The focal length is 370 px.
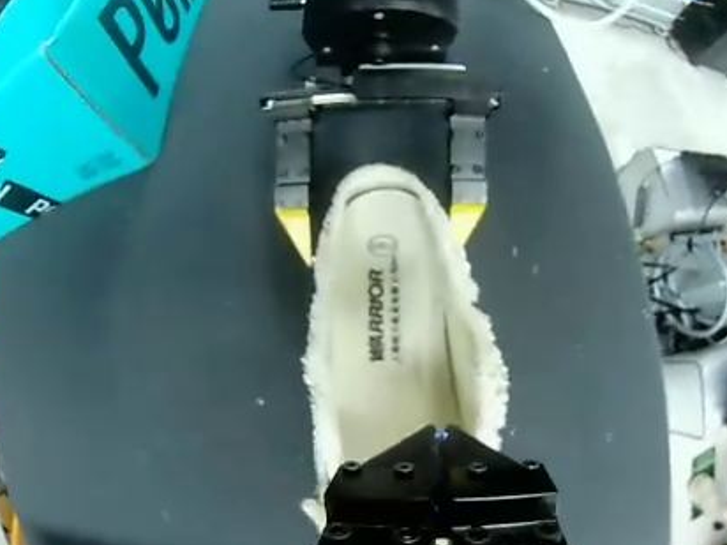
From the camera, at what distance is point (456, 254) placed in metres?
0.185

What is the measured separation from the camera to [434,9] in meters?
0.143

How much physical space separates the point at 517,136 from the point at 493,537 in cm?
27.3

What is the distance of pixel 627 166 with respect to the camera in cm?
78.5

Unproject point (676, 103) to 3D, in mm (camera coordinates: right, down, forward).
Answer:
(1397, -853, 1152)

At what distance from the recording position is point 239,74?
275 millimetres

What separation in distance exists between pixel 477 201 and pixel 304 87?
0.168m

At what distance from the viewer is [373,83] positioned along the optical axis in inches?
7.12

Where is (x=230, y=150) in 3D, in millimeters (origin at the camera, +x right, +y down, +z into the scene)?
(-103, -91, 259)

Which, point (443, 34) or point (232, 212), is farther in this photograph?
point (232, 212)

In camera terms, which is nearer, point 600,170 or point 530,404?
point 530,404

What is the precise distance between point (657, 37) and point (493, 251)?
7.122 ft

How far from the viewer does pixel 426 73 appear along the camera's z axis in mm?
179

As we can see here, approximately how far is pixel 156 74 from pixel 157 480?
31.1 cm

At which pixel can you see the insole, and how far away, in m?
[396, 330], 0.201 m

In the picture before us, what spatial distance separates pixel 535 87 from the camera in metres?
0.270

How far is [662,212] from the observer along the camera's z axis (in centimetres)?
69.9

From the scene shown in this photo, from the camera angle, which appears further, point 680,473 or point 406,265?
point 680,473
